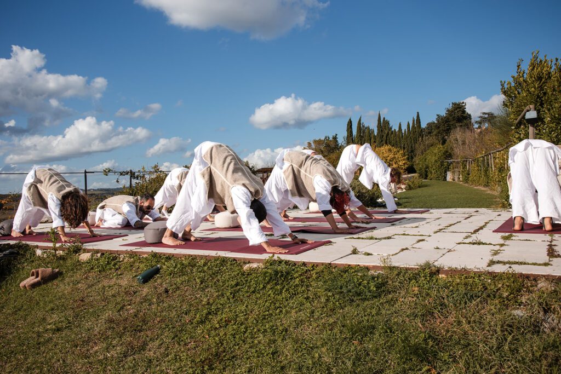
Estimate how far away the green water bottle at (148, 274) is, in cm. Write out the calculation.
Endpoints: (138, 282), (160, 267)
Physical span ≈ 26.7 cm
Apparent span = √((160 - 138)² + (282 - 267)²) = 27 px
Focal length ≈ 410 px
Distance from the camera = focal length · physical span / apparent span = 410 · 26.7 / 27 = 405.4 cm
